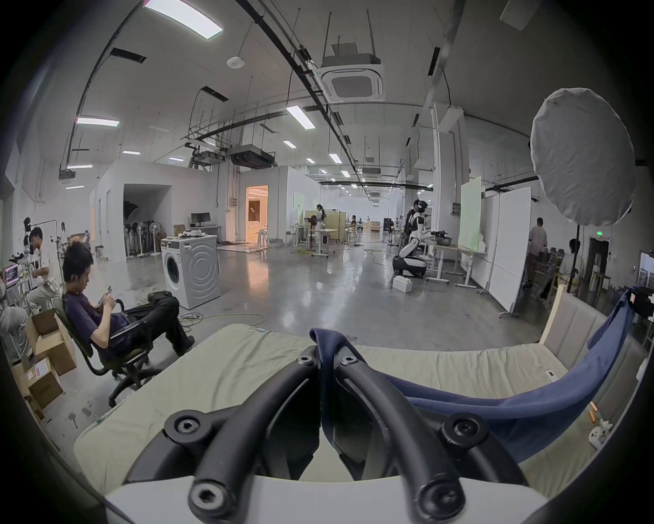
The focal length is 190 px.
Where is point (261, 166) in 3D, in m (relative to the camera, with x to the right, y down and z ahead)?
(-2.476, -3.616, 6.434)

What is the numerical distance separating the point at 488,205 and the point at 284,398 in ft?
13.959

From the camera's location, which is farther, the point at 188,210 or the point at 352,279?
the point at 188,210

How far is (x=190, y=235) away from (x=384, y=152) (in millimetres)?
7395

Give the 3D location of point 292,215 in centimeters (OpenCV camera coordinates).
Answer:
(-130.2, -177.6, 704.2)

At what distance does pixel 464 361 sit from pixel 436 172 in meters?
6.031

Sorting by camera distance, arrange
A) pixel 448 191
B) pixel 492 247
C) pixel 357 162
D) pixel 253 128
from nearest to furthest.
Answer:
pixel 492 247
pixel 448 191
pixel 253 128
pixel 357 162

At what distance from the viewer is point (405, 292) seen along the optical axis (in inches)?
114.77

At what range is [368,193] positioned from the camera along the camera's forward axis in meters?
6.814

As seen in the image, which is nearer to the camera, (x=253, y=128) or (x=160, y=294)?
(x=160, y=294)

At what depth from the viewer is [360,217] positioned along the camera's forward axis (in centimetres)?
710.5

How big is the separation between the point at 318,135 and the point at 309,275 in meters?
5.429

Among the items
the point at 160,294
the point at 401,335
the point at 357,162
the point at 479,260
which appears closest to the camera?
the point at 160,294

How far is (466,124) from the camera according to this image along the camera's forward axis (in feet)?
14.047

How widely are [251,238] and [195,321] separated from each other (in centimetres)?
592.4

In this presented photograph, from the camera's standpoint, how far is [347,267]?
433.1 centimetres

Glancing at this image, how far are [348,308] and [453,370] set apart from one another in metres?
1.735

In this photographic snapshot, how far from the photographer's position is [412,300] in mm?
2587

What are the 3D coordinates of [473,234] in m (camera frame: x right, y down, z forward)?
(2.805, -0.546, 3.020)

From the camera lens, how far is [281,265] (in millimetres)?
4285

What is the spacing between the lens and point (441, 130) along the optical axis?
3.419 metres

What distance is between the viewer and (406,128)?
5.388m

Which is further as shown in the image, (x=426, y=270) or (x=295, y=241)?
(x=295, y=241)
